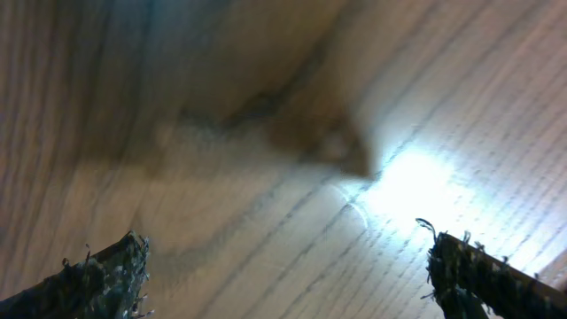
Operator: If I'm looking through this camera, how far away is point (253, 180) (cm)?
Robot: 12.5
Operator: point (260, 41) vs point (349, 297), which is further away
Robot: point (349, 297)
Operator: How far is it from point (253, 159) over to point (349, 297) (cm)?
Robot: 8.9
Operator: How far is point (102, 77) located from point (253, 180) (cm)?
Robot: 7.3
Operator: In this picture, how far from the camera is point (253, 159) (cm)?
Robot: 12.2
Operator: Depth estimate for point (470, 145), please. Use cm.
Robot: 11.8
